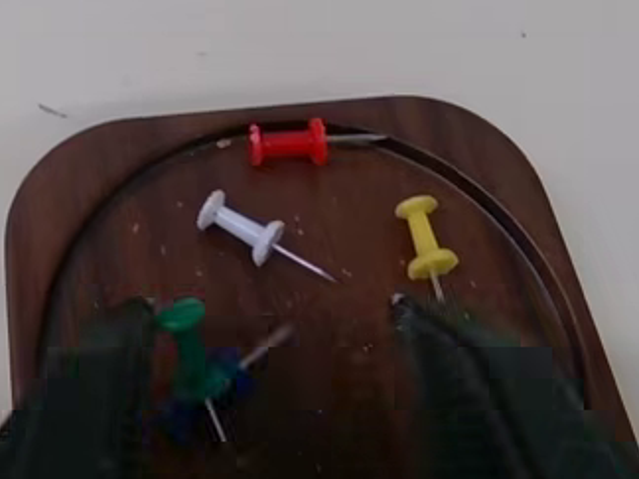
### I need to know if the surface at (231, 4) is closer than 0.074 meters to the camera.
No.

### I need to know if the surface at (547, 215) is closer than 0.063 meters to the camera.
No.

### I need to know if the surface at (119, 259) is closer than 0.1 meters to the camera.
No.

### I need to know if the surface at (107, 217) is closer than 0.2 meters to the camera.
Yes.

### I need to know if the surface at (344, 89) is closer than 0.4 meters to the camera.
Yes.

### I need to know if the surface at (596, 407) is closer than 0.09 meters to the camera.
No.

